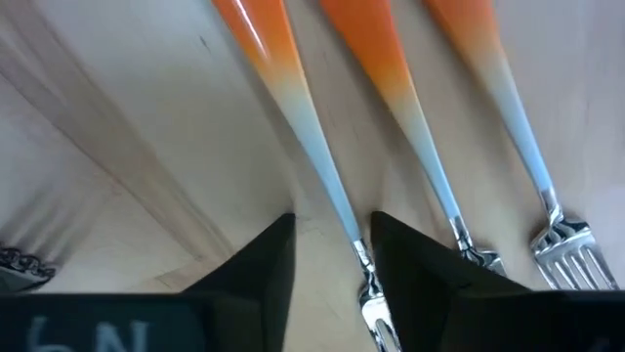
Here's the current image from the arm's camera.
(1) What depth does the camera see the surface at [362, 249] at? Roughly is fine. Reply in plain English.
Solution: Close to 116mm.
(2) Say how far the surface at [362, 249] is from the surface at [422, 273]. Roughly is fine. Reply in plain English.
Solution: Looks like 44mm.
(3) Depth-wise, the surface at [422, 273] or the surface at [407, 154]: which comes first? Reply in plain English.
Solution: Going with the surface at [422, 273].
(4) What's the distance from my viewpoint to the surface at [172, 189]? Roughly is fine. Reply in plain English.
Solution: Maybe 98mm.
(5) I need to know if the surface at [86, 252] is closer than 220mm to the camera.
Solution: Yes.
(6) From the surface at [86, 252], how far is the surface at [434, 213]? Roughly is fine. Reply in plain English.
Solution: I get 121mm.
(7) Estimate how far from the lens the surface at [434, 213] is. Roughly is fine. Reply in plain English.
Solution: Roughly 109mm from the viewpoint.
